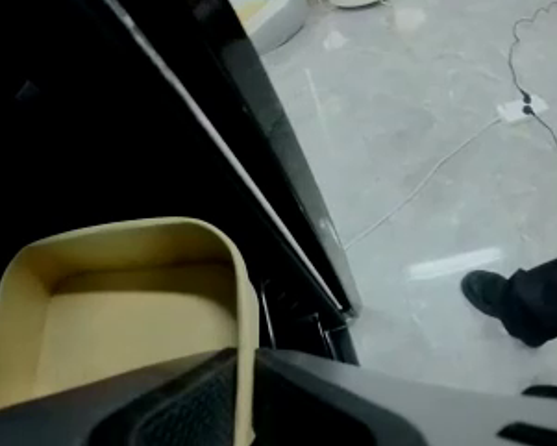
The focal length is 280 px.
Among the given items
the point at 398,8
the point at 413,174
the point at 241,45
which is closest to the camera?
the point at 241,45

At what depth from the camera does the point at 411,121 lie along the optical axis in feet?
3.574

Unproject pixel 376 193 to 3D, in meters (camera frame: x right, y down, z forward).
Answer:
(0.355, -0.105, 1.000)

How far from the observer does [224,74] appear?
153mm

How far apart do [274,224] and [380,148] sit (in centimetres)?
94.5

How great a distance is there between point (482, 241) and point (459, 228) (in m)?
0.080

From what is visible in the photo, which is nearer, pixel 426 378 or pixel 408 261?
pixel 426 378

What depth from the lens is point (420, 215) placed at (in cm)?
90.9

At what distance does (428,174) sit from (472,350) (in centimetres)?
58.9

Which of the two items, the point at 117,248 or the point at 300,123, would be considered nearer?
the point at 117,248

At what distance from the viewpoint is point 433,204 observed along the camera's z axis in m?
0.908

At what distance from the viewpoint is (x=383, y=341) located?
77.7cm

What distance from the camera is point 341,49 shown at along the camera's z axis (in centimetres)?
148.5

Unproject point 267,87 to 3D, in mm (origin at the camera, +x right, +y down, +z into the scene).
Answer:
(-6, -101, 198)

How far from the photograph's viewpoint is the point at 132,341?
0.433 feet

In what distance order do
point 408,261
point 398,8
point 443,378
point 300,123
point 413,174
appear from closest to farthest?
point 443,378, point 408,261, point 413,174, point 300,123, point 398,8

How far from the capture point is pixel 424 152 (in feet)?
3.303

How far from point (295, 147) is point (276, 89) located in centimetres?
141.6

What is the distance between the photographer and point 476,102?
40.24 inches

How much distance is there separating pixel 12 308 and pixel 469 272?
3.223 feet

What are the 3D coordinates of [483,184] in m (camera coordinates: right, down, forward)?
(0.710, -0.128, 0.875)

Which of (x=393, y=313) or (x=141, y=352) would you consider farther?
(x=393, y=313)

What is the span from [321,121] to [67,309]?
4.201 ft
